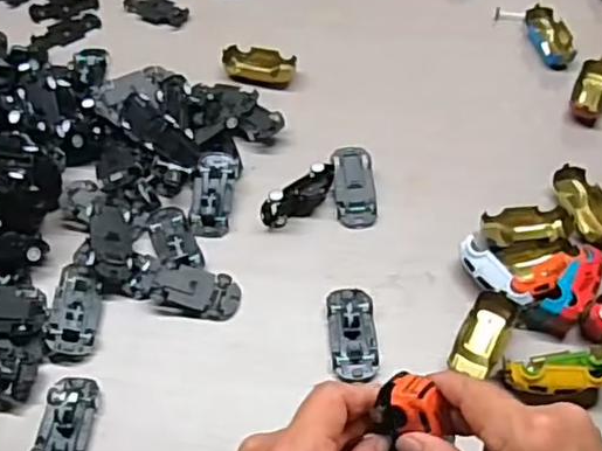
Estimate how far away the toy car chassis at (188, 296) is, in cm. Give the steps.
Edges: (149, 284), (241, 302)
Real size ~ 6.4 cm
Size in the image = sqrt((241 - 149)**2 + (302 - 284)**2) = 94 px
Focal length ~ 690 px
Distance from the camera = focal length * real size / size in the image = 690 * 6.4 / 94 = 47.0 cm
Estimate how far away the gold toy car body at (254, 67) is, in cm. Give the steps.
Edges: (221, 61), (296, 72)
Real size ~ 6.6 cm
Size in the image = sqrt((296 - 221)**2 + (72 - 61)**2) = 76 px
Distance from the camera = focal length * real size / size in the image = 690 * 6.6 / 76 = 59.9 cm
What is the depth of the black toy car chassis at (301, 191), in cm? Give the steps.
Edges: (261, 221), (334, 173)
Real size ~ 6.5 cm
Size in the image = sqrt((334 - 261)**2 + (221 - 173)**2) = 87 px
Distance from the camera = focal length * real size / size in the image = 690 * 6.5 / 87 = 51.6 cm
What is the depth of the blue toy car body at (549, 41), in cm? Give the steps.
Edges: (531, 8), (568, 68)
Real size ~ 6.3 cm
Size in the image = sqrt((568 - 531)**2 + (68 - 8)**2) = 70 px
Distance from the camera = focal length * real size / size in the image = 690 * 6.3 / 70 = 62.1 cm
